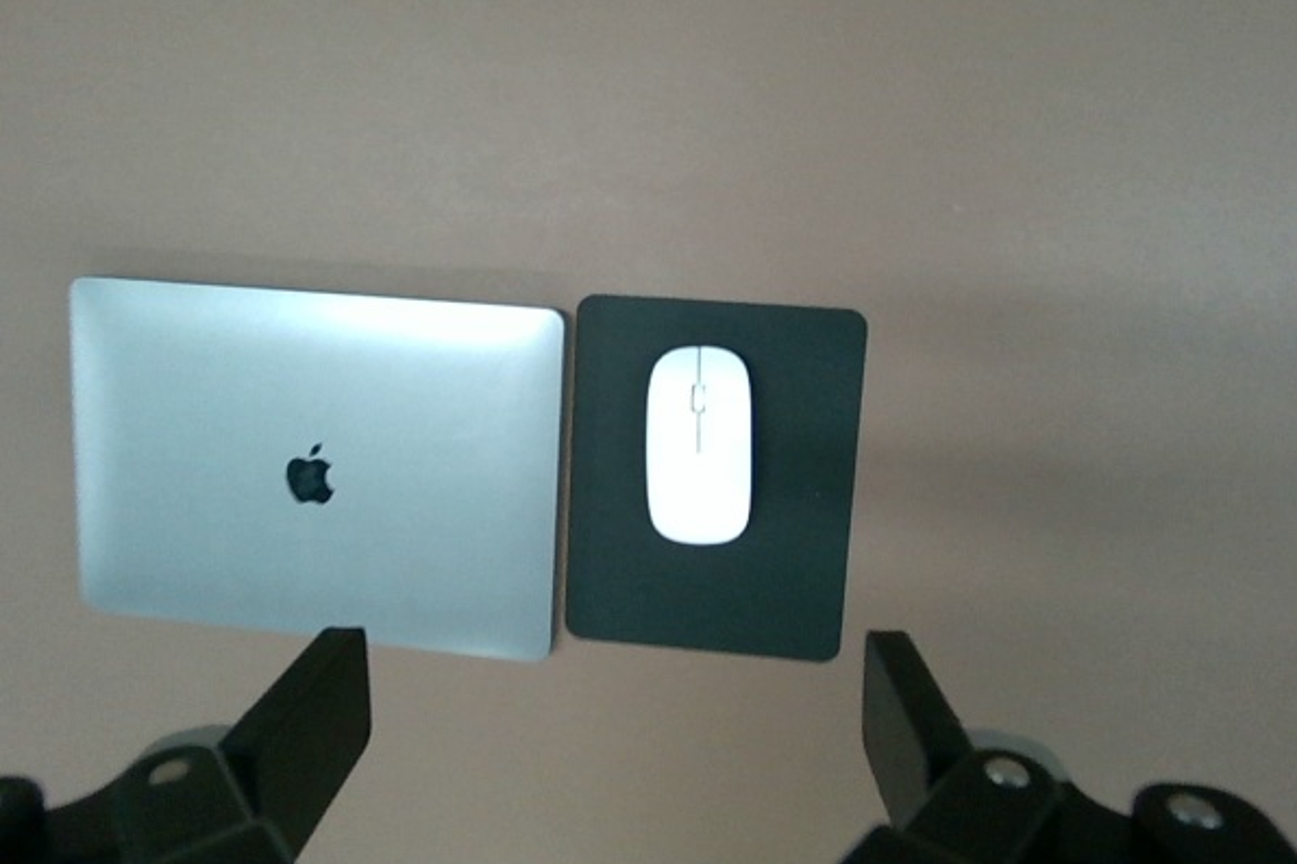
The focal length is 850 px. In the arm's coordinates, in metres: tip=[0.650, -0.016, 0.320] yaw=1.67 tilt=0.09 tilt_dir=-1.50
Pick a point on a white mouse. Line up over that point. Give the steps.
White mouse: at (697, 390)
Where the gripper would land: (702, 418)
Gap right in the image ≈ -0.002 m
Gap up in the image ≈ 0.016 m
Image right, in the arm's axes = (cos(yaw), sin(yaw)) = (cos(1.67), sin(1.67)) = (-0.099, 0.995)
Image up, in the arm's axes = (-sin(yaw), cos(yaw)) = (-0.995, -0.099)
Move = gap right × image right + gap up × image up = -0.002 × (-0.099, 0.995) + 0.016 × (-0.995, -0.099) = (-0.016, -0.004) m
Goal = tip + move = (0.650, -0.016) + (-0.016, -0.004) = (0.634, -0.020) m
Distance to move = √((-0.016)² + (-0.004)²) = 0.016 m
Lined up to begin with (within 0.02 m)? 0.016 < 0.02, so yes
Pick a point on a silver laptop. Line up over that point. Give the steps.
Silver laptop: at (305, 460)
Where the gripper would land: (702, 418)
Gap right in the image ≈ -0.237 m
Gap up in the image ≈ -0.026 m
Image right, in the arm's axes = (cos(yaw), sin(yaw)) = (cos(1.67), sin(1.67)) = (-0.099, 0.995)
Image up, in the arm's axes = (-sin(yaw), cos(yaw)) = (-0.995, -0.099)
Move = gap right × image right + gap up × image up = -0.237 × (-0.099, 0.995) + (-0.026) × (-0.995, -0.099) = (0.049, -0.233) m
Goal = tip + move = (0.650, -0.016) + (0.049, -0.233) = (0.699, -0.249) m
Distance to move = √(0.049² + (-0.233)²) = 0.238 m
Lined up to begin with (within 0.02 m)? 0.238 ≥ 0.02, so no
